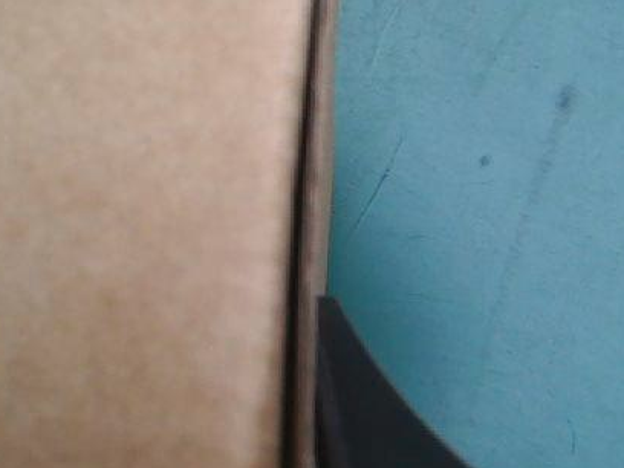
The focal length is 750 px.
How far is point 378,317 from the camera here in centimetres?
29.0

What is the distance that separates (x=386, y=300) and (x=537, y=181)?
0.237 feet

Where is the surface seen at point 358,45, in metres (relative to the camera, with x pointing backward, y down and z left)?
(-0.293, -0.074, -0.019)

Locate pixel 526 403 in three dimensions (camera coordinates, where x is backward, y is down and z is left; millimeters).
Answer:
(-286, 60, -77)

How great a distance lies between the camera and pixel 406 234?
0.290 meters

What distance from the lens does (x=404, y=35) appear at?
29.3 centimetres

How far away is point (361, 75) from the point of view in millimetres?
293

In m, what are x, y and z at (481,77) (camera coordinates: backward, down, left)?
(-0.291, -0.060, -0.065)

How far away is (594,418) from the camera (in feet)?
0.934

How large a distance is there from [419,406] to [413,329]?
27mm

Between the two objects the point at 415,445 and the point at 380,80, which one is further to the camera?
the point at 380,80

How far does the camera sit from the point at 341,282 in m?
0.291

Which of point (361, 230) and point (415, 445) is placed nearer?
point (415, 445)

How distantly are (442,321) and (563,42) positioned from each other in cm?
11.6

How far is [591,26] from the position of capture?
289 millimetres

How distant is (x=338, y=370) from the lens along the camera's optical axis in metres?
0.098

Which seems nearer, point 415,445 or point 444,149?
point 415,445

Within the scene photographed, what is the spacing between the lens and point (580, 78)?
0.289m

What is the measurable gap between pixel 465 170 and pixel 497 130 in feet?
0.064

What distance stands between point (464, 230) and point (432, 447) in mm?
213
